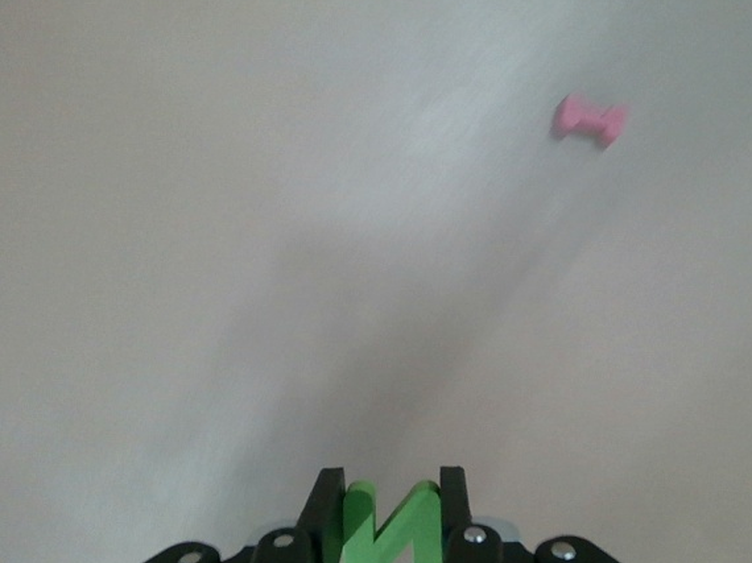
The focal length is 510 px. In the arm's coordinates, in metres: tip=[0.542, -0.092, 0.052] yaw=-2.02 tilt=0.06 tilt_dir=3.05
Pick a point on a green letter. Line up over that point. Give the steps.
Green letter: at (388, 535)
Where the gripper would land: (391, 492)
Gap right in the picture ≈ 0.000 m
Gap up in the picture ≈ -0.004 m
Picture right, in the arm's axes = (cos(yaw), sin(yaw)) = (cos(-2.02), sin(-2.02)) = (-0.434, -0.901)
Picture up, in the arm's axes = (-sin(yaw), cos(yaw)) = (0.901, -0.434)
Move = gap right · picture right + gap up · picture up = 0.000 · (-0.434, -0.901) + (-0.004) · (0.901, -0.434) = (-0.004, 0.002) m
New position = tip + move = (0.542, -0.092) + (-0.004, 0.002) = (0.538, -0.090) m
Distance to move = √((-0.004)² + 0.002²) = 0.004 m
Lined up before moving (within 0.02 m)? 0.004 < 0.02, so yes
